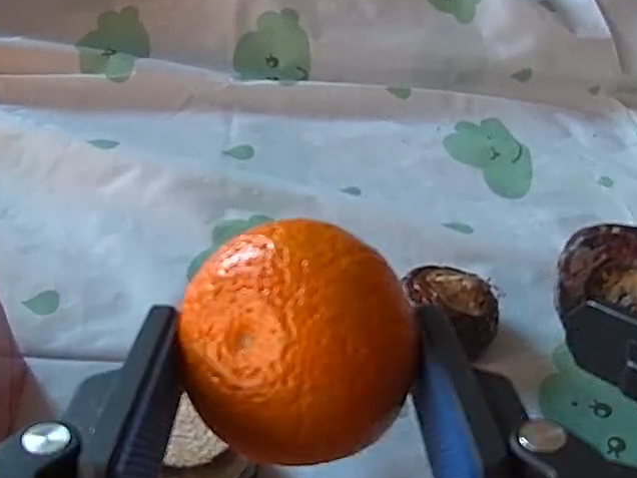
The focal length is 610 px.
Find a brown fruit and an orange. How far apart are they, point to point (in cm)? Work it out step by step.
Brown fruit: at (465, 297), depth ≈ 18.6 cm
Orange: at (298, 338), depth ≈ 9.6 cm
Offset across the image ≈ 5.5 cm
Depth offset = 18.6 - 9.6 = 9.0 cm
Total distance = √(offset across the image² + depth offset²) = √(5.5² + 9.0²) = 10.5 cm
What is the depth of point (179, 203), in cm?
24.4
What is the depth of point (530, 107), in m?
0.335
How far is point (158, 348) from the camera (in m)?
0.102
